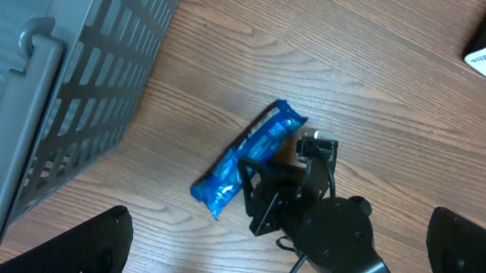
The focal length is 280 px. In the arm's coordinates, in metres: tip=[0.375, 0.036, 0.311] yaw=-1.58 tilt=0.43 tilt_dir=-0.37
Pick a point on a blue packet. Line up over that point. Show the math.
Blue packet: at (214, 191)
Going straight down, the gripper lands at: (239, 133)
Offset right in the picture ≈ -0.035 m
Offset up in the picture ≈ -0.076 m
Picture right, in the arm's axes = (cos(yaw), sin(yaw)) = (cos(-1.58), sin(-1.58)) = (-0.009, -1.000)
Picture up, in the arm's axes = (-sin(yaw), cos(yaw)) = (1.000, -0.009)
Move = offset right * picture right + offset up * picture up = -0.035 * (-0.009, -1.000) + (-0.076) * (1.000, -0.009) = (-0.076, 0.036) m
New position = tip + move = (0.375, 0.036) + (-0.076, 0.036) = (0.299, 0.072) m
Length of the move = sqrt((-0.076)^2 + 0.036^2) = 0.084 m
Lined up before the move (within 0.02 m)? 0.084 >= 0.02, so no
